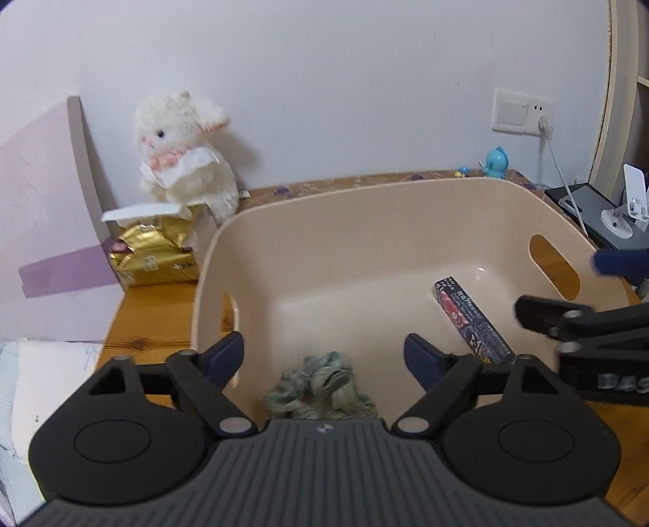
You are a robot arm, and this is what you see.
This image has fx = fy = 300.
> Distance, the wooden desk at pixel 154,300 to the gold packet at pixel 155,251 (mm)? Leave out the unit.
64
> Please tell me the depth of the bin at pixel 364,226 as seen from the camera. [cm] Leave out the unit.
29.0
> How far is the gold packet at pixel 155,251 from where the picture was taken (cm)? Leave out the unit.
34.9
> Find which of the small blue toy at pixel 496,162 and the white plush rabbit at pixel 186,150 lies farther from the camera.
small blue toy
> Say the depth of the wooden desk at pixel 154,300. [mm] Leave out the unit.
351
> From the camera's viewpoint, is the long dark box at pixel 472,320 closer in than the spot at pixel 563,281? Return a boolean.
True
